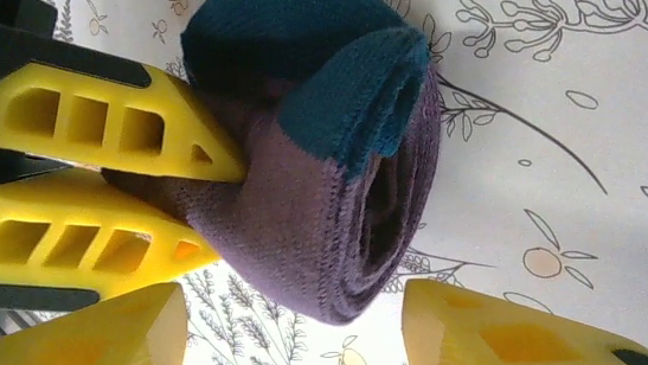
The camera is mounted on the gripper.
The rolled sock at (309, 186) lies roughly 2.4 centimetres from the fingertips.
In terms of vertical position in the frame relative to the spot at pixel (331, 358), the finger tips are further up.
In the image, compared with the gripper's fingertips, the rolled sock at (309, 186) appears higher.
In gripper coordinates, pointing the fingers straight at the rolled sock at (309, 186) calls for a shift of 0.3 centimetres to the right and 2.2 centimetres up.
